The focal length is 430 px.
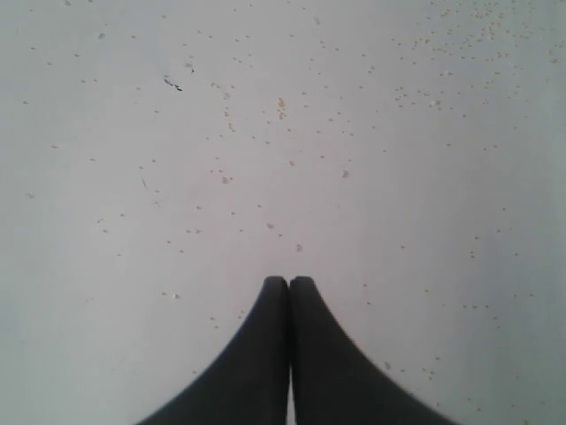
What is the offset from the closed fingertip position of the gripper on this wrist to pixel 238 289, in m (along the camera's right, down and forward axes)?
(-0.029, 0.029, 0.156)

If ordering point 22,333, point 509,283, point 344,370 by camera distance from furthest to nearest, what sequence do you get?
point 509,283, point 22,333, point 344,370

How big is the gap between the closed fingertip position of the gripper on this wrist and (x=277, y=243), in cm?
16.3

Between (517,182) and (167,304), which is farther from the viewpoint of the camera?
(517,182)

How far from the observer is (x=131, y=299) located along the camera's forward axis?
0.887 feet

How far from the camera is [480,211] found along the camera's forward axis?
0.970ft

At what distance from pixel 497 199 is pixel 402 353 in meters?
0.121

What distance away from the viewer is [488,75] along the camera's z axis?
31.3 centimetres

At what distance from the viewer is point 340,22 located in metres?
0.313

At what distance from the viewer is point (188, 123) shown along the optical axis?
29.2cm

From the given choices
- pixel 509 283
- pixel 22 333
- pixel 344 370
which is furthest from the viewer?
pixel 509 283

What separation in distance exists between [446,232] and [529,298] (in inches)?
2.66

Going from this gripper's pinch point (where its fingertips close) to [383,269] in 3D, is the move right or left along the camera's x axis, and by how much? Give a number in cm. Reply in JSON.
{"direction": "right", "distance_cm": 6.5}

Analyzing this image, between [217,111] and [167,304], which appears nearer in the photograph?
[167,304]

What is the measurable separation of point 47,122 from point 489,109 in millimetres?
299

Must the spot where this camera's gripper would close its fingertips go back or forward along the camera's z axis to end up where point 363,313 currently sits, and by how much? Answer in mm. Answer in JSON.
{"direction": "forward", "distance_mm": 159}

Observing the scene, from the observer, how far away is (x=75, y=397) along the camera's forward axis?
25.9 centimetres

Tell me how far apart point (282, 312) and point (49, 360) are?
0.750ft

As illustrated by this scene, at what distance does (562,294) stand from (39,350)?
1.086ft

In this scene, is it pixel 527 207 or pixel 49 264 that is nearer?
pixel 49 264

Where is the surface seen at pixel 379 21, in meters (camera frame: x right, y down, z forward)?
(0.070, -0.123, 0.315)

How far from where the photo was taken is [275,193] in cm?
28.8

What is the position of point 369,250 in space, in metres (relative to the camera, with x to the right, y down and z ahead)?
(0.057, 0.037, 0.286)

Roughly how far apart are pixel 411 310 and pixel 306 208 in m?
0.094

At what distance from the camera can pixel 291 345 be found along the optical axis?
3.54 inches

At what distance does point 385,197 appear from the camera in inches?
11.52

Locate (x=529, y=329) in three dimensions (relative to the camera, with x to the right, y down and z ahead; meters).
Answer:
(0.160, 0.088, 0.284)
